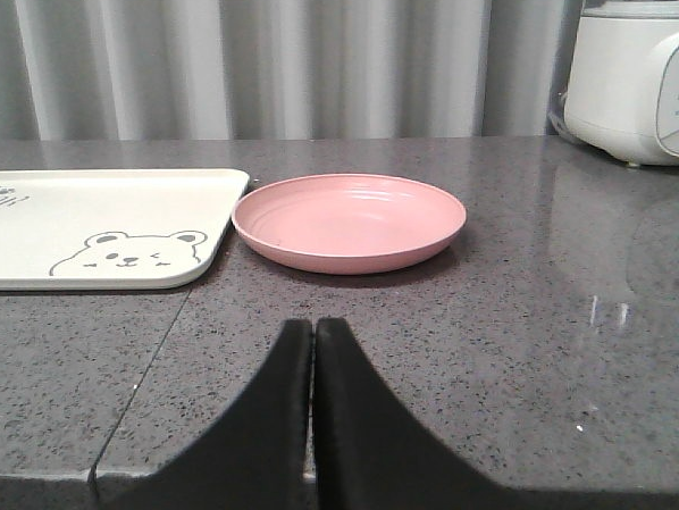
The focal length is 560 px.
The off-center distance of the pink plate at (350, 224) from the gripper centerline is three centimetres right.
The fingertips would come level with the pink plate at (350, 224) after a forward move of thirty-six centimetres.
